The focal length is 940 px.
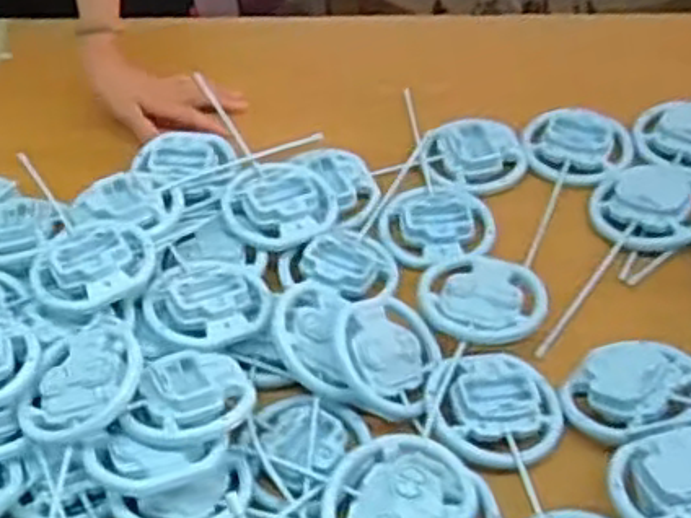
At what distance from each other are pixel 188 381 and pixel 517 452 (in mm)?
251

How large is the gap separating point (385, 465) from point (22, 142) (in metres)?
0.604

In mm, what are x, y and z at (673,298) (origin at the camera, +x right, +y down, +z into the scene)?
(301, 38, 904)

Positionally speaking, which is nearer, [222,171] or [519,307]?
[519,307]

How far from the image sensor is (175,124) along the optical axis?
1.000 m

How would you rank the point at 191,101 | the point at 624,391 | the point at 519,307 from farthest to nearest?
the point at 191,101 > the point at 519,307 > the point at 624,391

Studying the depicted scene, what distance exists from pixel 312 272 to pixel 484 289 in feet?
0.488

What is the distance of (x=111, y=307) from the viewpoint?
77.5 cm

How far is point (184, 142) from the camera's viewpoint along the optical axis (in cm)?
91.8

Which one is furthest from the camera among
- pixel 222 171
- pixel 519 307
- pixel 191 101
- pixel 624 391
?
pixel 191 101

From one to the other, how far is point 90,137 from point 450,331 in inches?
19.39

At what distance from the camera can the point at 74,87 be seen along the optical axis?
1084 mm

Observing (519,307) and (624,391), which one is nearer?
(624,391)

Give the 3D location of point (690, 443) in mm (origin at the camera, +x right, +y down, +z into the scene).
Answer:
(233, 127, 661)

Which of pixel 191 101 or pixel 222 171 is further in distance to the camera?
pixel 191 101

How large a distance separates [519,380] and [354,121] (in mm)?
364

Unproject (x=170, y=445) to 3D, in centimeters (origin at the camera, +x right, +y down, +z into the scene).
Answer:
(-12.6, 13.4, 66.4)

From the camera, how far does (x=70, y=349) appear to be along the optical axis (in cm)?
72.1

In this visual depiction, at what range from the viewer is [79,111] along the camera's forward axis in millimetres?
1055

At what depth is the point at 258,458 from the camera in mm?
704

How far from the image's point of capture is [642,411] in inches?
28.40

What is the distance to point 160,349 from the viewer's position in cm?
75.7

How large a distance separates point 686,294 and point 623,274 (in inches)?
2.71
